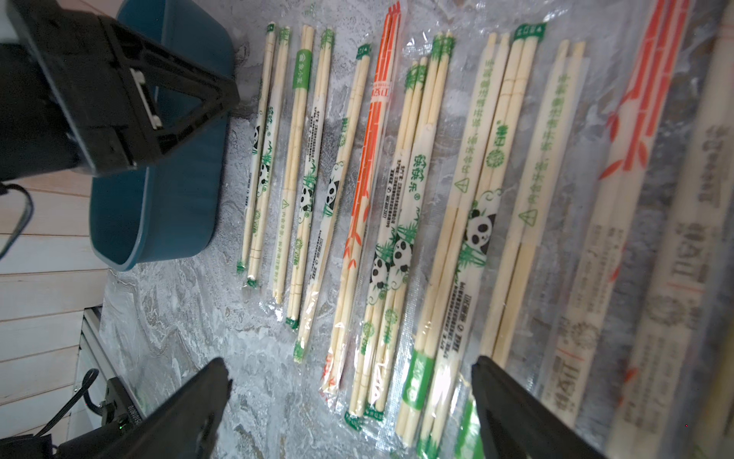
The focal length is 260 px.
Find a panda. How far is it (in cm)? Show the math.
Pixel: (480, 223)
Endpoints: (474, 249), (482, 215)
Apparent size = sqrt((482 - 474)^2 + (249 - 215)^2) = 35 px
True size: about 1.6 cm
Depth = focal length * true size / apparent size = 260 * 1.6 / 35 = 11.9 cm
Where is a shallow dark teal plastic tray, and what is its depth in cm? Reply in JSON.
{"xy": [154, 206], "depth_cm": 19.7}
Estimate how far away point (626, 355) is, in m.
0.099
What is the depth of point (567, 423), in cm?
10.3
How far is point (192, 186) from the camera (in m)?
0.226
